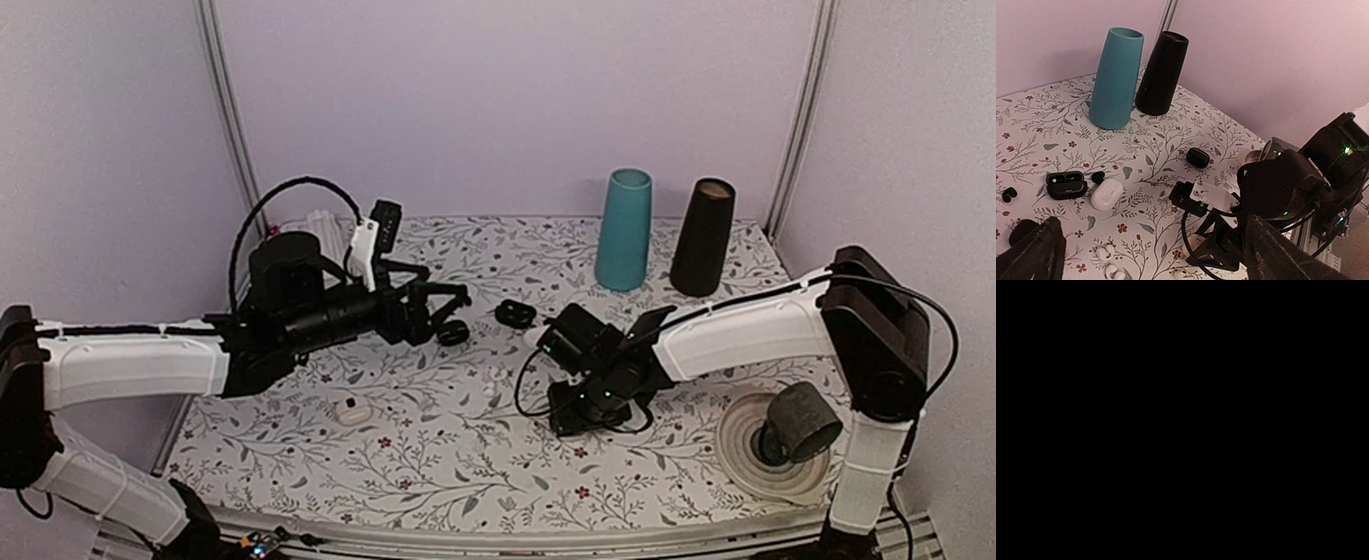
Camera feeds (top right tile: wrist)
To center on the open black case at (1065,186), the arm must translate left.
Along the tool axis, the open black case at (1065,186) sits beyond the tool tip by 0.19 m.
